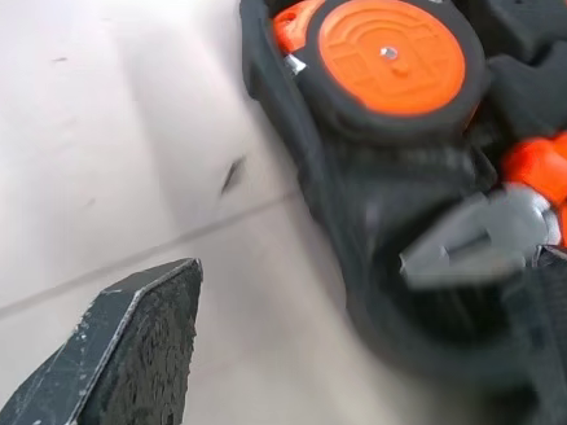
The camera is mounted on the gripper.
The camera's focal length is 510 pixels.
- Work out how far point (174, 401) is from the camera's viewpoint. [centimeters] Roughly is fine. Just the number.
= 8
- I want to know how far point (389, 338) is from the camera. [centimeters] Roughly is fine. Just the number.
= 13
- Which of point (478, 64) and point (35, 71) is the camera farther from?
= point (35, 71)
